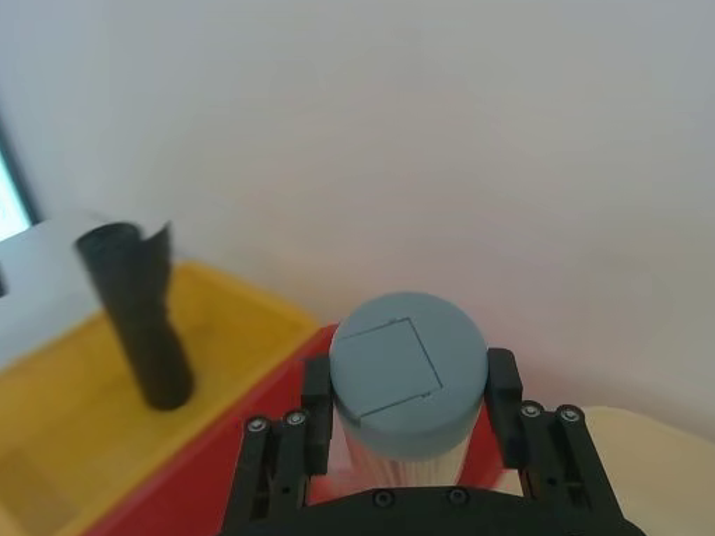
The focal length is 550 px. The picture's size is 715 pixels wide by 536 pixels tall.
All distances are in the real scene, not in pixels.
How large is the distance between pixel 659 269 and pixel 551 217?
2.97 inches

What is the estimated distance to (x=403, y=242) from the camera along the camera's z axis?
486mm

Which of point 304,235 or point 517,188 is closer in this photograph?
point 517,188

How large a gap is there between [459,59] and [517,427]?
28.0 cm

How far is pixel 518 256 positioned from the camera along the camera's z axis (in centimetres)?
40.7

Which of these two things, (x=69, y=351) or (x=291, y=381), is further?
(x=69, y=351)

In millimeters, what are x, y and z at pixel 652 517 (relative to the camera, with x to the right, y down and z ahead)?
(180, 152, 329)

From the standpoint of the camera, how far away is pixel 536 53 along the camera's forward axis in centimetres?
31.6

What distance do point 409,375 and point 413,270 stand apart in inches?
13.19

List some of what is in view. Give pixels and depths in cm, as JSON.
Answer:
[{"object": "grey-blue lid", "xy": [405, 367], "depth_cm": 16.1}]

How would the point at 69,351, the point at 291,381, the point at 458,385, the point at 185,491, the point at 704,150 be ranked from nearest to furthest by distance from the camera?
the point at 458,385 → the point at 704,150 → the point at 185,491 → the point at 291,381 → the point at 69,351

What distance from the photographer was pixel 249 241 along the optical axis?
0.621 metres

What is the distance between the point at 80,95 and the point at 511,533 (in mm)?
838

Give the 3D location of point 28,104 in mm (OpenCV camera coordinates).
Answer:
(-539, -269, 914)

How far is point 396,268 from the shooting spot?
50.3 centimetres

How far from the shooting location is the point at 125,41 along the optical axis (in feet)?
2.039

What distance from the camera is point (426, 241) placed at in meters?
0.467

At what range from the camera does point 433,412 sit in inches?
6.05
